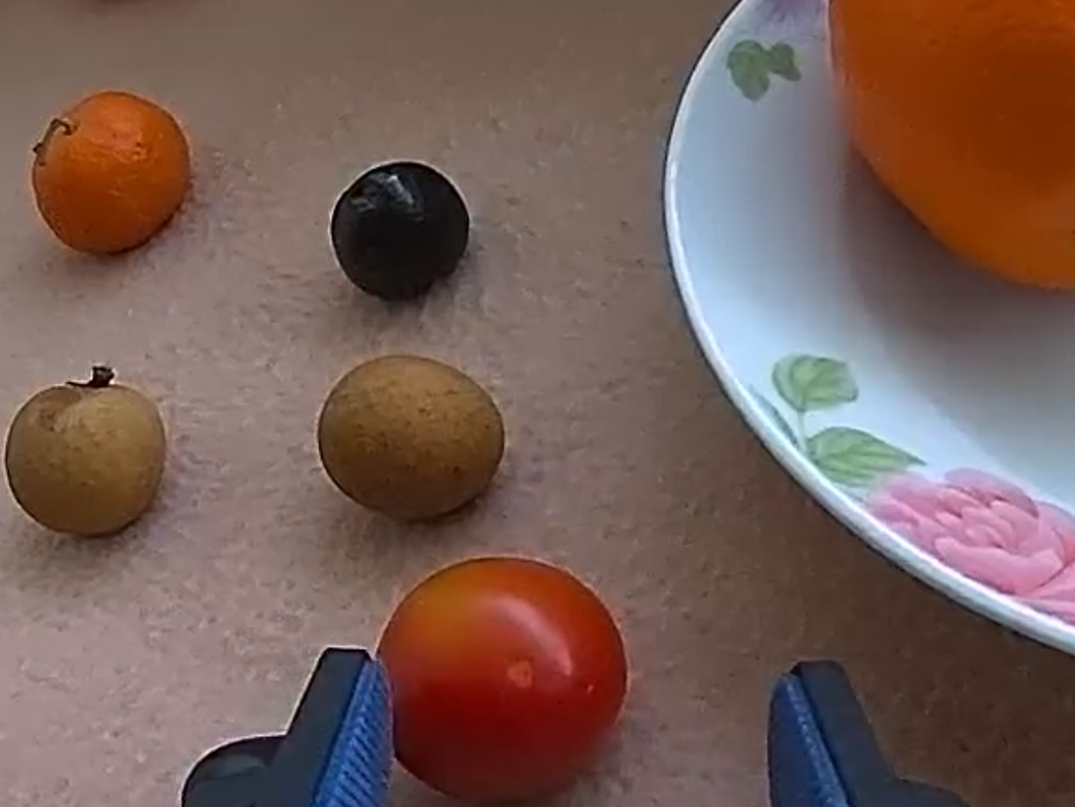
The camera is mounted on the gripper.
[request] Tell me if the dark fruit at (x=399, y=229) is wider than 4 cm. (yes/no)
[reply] no
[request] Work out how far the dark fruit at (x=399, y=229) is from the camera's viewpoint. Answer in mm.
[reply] ~197 mm
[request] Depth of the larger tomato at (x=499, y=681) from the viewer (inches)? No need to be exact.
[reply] ~5 in
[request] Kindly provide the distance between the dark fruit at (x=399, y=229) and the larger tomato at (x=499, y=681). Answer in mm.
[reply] ~95 mm
